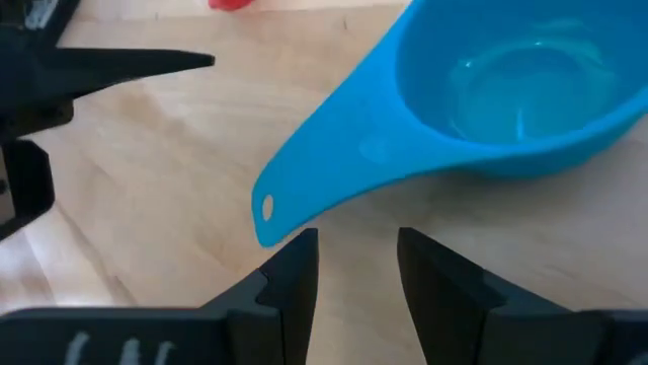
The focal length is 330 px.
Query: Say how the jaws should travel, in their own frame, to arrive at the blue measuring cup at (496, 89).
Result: 4 cm right, 5 cm up and 1 cm forward
